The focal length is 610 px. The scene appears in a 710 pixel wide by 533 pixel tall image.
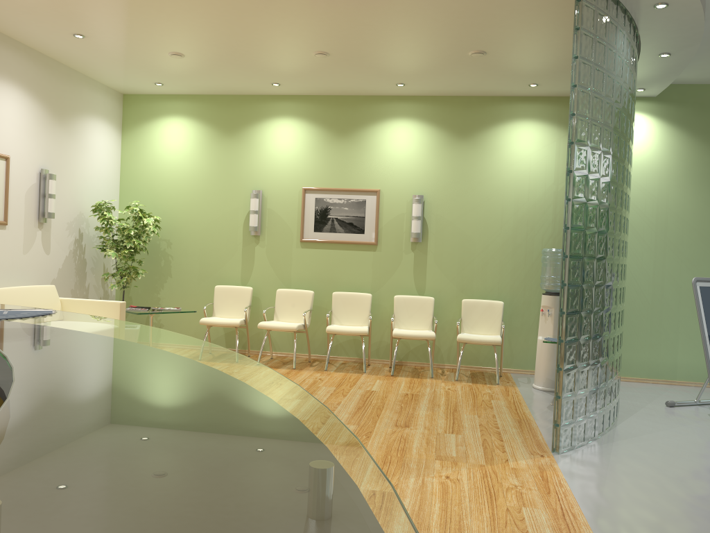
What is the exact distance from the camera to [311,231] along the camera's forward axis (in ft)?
25.7

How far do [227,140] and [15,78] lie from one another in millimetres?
2533

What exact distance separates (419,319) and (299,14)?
3774mm

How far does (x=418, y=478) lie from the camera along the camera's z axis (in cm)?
375

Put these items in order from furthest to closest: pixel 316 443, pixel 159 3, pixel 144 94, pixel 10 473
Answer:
pixel 144 94
pixel 159 3
pixel 316 443
pixel 10 473

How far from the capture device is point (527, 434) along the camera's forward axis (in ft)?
15.8

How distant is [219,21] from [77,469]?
5.50 metres

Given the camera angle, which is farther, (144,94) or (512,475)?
(144,94)

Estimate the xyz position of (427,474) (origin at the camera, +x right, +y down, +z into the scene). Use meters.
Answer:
(0.45, 1.29, 3.83)

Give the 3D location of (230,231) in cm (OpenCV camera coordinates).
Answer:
(-162, -46, 800)

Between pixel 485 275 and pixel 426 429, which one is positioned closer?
pixel 426 429

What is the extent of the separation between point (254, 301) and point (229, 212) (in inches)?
47.4

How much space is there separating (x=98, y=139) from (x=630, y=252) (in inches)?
261

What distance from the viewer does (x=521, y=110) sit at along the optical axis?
7.42 metres

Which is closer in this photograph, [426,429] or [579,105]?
[579,105]

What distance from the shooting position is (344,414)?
5.17 metres

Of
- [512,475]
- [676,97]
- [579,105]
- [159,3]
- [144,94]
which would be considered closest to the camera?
[512,475]

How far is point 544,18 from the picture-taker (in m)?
5.04

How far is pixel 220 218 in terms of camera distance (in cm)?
803

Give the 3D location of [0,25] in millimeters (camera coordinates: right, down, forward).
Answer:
(-3341, -2270, 5793)

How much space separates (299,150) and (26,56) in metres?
3.15

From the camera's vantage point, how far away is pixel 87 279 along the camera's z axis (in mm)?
7622

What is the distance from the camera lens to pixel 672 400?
6347 mm
